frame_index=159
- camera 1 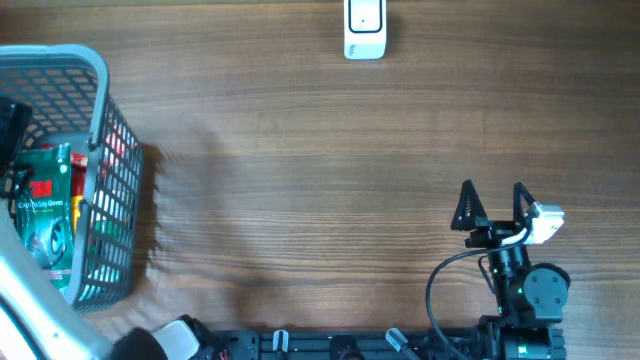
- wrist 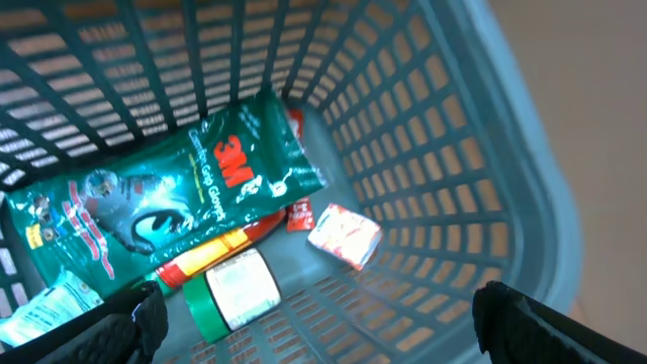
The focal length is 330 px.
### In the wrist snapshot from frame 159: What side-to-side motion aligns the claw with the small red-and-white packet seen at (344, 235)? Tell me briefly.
2.3 centimeters right.

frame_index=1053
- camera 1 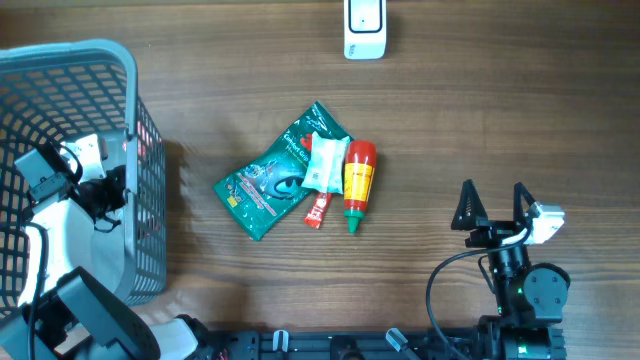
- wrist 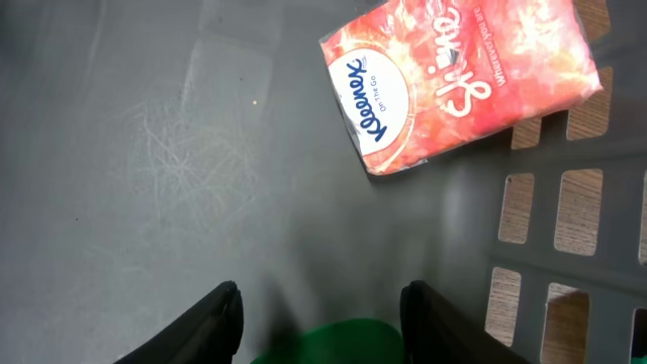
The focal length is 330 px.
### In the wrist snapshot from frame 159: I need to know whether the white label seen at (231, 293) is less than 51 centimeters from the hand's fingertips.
Yes.

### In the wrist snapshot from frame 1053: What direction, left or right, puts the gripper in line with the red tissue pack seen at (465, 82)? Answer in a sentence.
I'm going with right.

